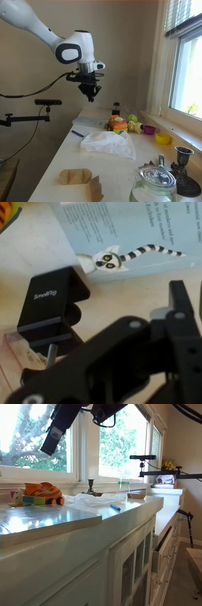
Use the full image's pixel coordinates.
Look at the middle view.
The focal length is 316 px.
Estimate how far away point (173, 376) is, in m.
0.101
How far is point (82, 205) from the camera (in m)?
0.277
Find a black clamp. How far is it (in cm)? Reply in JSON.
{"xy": [49, 297], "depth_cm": 30.9}
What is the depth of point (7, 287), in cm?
35.5
